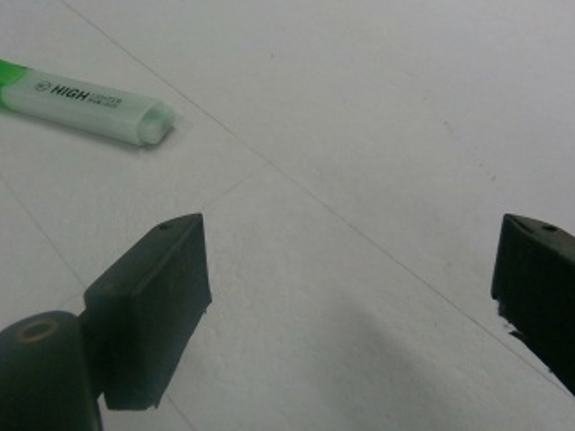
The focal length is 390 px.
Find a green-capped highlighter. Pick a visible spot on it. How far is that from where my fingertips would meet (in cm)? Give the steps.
Where the fingertips would meet: at (346, 237), depth ≈ 11.2 cm
Green-capped highlighter: at (119, 114), depth ≈ 17.9 cm
Ahead = object depth - fingertip depth = 17.9 - 11.2 = 6.7 cm
Right of the fingertips ≈ -9.9 cm
Down from the fingertips ≈ -5.3 cm
Straight-line distance = √(ahead² + right² + down²) = √(6.7² + (-9.9)² + (-5.3)²) = 13.1 cm
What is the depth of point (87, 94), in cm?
18.6
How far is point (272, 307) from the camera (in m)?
0.144
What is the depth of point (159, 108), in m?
0.184
